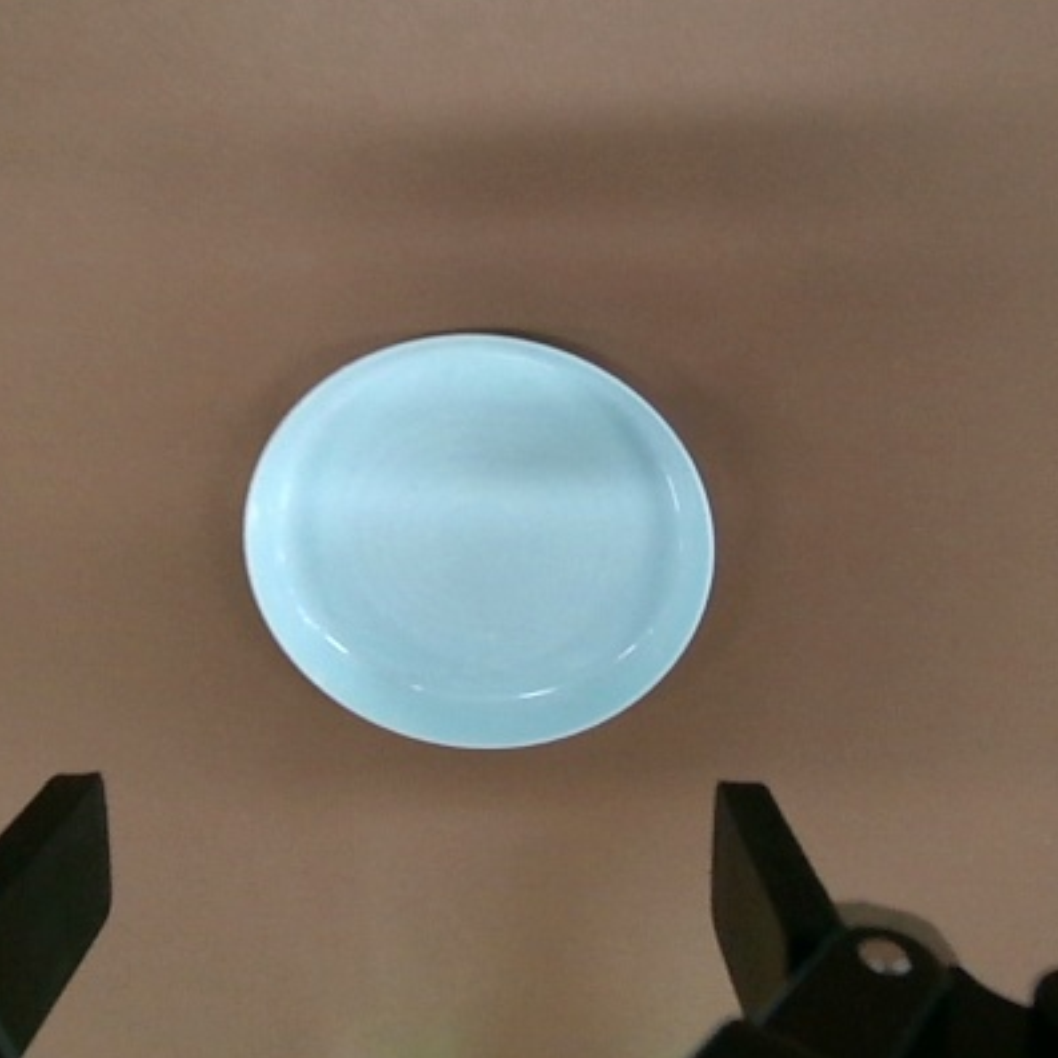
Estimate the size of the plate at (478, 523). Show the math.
True size: about 18.7 cm
Edge pixels: (246, 540), (712, 540)
Size in pixels = 712 - 246 = 466 px
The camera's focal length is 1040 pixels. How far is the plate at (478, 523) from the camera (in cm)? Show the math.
Depth = focal length * true size / size in pixels = 1040 * 18.7 / 466 = 41.7 cm
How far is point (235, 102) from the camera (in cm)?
36.5
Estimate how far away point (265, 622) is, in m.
0.447
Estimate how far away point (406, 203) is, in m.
0.373
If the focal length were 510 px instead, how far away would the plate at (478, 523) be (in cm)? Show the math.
Depth = focal length * true size / size in pixels = 510 * 18.7 / 466 = 20.5 cm
